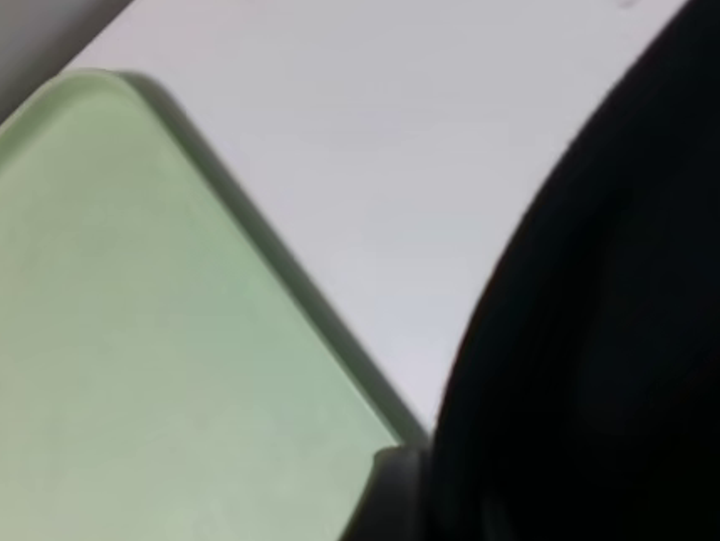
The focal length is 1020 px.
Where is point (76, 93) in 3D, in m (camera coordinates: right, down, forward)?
(-0.117, -0.073, 0.428)

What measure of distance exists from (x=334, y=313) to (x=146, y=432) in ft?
0.283

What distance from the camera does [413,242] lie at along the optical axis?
371mm

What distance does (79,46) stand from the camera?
0.428 m

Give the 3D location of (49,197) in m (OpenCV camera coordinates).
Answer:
(-0.127, -0.030, 0.426)

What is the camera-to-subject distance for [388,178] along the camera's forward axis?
37.8 centimetres

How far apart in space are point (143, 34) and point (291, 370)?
0.156 m

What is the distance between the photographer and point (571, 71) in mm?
361

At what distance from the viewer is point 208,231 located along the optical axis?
0.397m

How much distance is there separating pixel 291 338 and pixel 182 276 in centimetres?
5.3

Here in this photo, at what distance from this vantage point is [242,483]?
0.376 metres

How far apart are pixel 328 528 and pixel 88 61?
217mm

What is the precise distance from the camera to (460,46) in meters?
0.377

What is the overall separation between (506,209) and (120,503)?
0.182 metres

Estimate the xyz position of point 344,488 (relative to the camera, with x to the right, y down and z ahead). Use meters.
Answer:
(-0.005, 0.077, 0.362)

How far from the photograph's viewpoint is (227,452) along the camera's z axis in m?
0.380

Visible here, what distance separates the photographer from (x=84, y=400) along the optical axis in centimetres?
40.4

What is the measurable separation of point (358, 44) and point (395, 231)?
0.076 meters
